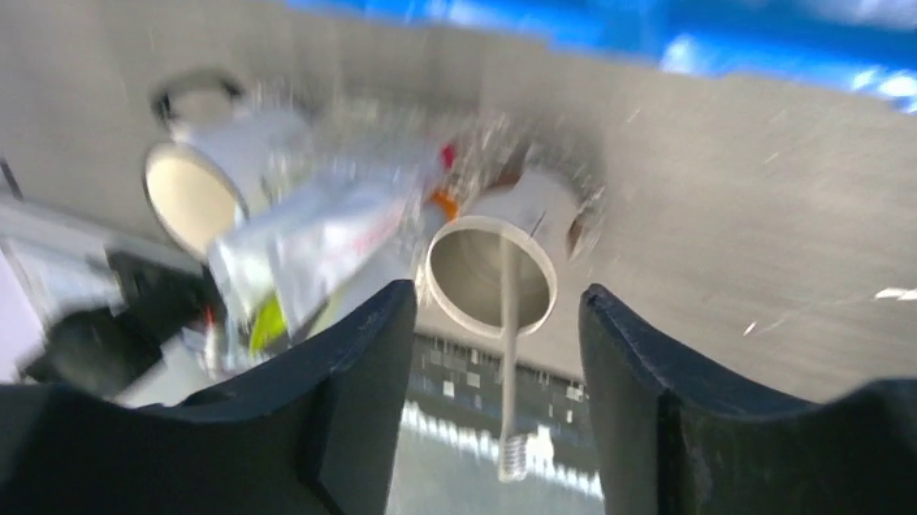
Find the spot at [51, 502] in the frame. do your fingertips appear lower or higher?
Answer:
Higher.
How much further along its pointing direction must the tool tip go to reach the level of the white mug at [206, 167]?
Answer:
About 15.9 cm.
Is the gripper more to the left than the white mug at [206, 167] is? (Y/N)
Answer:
N.
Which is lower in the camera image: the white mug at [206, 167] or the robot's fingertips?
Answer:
The robot's fingertips.
